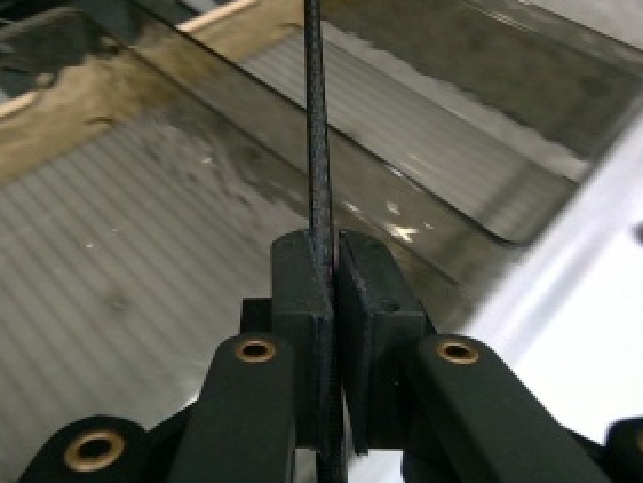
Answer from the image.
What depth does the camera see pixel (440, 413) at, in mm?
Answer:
64 mm
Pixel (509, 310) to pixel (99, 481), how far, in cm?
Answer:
24.8 cm
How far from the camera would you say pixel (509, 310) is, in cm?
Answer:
26.7 cm
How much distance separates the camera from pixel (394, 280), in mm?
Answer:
88 mm
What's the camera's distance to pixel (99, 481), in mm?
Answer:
51 mm
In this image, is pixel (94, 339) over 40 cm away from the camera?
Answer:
No
